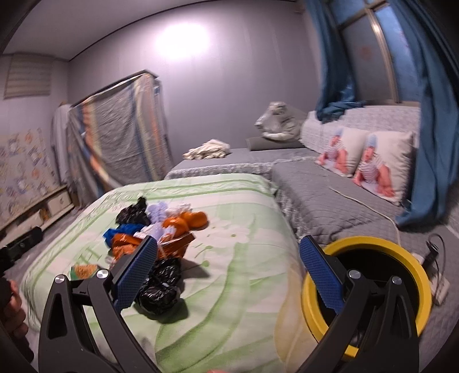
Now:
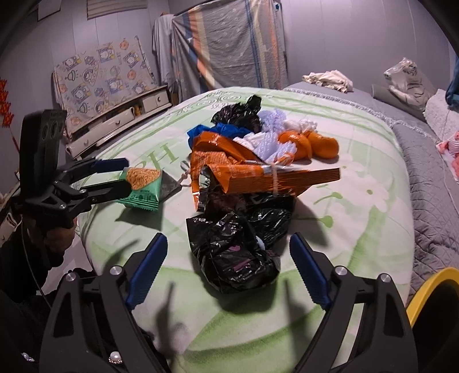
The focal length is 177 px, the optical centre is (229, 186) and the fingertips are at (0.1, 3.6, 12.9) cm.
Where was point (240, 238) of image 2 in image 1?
[152, 282]
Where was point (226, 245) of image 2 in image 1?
[147, 286]
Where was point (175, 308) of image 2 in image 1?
[137, 333]
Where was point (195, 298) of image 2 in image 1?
[145, 324]
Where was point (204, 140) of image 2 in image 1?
[117, 239]
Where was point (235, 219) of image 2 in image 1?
[148, 276]
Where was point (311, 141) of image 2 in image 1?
[186, 219]
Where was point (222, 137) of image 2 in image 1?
[127, 235]
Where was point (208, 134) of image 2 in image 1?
[118, 235]
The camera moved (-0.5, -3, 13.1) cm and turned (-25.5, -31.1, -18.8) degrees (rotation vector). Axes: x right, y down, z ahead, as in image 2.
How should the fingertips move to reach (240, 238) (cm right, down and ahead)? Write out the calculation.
In image 1: (152, 282)
Lens distortion: too large to triangulate
Depth ≈ 12.3 cm
Right of the camera = (x − centre x) × depth / focal length = (240 − 229) × 12.3 / 177 = 0.8 cm
Down from the camera = (y − centre y) × depth / focal length = (238 − 186) × 12.3 / 177 = 3.6 cm
Offset = (right, down, depth) − fingertips = (0.8, 3.6, 12.3) − (0.1, 3.6, 12.9) = (0.7, 0.0, -0.6) cm
Between the fingers? yes
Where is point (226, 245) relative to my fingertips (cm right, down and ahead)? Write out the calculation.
In image 1: (147, 286)
Lens distortion: too large to triangulate
Depth ≈ 11.8 cm
Right of the camera ≈ -0.2 cm
Down from the camera ≈ 4.1 cm
Offset = (right, down, depth) − fingertips = (-0.2, 4.1, 11.8) − (0.1, 3.6, 12.9) = (-0.3, 0.5, -1.1) cm
Between the fingers? yes
